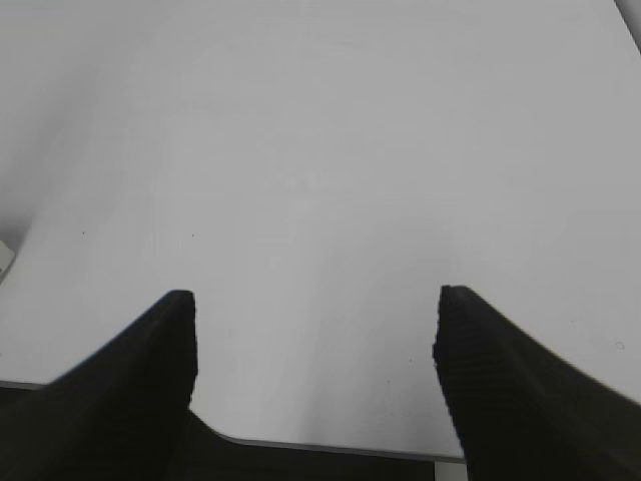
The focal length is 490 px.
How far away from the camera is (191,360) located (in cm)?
11.6

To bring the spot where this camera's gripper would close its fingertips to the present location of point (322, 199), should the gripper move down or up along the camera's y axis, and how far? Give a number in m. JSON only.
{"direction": "up", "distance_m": 0.045}

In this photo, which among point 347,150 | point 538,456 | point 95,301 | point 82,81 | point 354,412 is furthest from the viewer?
point 82,81

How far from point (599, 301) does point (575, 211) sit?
8.4 centimetres

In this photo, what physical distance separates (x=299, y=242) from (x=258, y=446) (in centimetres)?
15.9

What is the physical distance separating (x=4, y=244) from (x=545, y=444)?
438 millimetres

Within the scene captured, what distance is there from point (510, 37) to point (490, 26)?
0.094 ft

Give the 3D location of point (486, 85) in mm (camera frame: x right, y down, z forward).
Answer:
(171, -143, 519)

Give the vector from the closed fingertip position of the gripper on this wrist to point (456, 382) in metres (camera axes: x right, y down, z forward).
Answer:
(0.030, 0.009, -0.014)

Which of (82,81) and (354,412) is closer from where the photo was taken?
(354,412)

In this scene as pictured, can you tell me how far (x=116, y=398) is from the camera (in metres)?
0.078

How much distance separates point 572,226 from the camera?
0.414 metres

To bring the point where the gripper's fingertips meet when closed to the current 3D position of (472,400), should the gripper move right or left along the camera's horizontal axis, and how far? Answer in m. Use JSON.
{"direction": "right", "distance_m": 0.031}

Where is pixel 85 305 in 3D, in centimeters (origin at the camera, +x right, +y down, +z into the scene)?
(-18.5, 6.5, 38.6)

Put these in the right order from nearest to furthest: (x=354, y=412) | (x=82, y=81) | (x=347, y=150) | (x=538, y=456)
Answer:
(x=538, y=456) → (x=354, y=412) → (x=347, y=150) → (x=82, y=81)

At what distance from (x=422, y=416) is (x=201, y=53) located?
448mm

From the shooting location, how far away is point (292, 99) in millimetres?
517

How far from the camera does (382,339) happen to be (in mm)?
362

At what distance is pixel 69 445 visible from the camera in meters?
0.064

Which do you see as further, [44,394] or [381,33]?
[381,33]

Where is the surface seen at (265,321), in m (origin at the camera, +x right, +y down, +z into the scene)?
(-0.043, 0.075, 0.373)

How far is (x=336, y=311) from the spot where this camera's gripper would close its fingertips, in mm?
259

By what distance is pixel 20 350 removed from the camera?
365 mm

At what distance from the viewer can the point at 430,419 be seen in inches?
12.99

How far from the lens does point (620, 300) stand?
0.375 meters

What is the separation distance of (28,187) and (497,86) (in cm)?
47.1
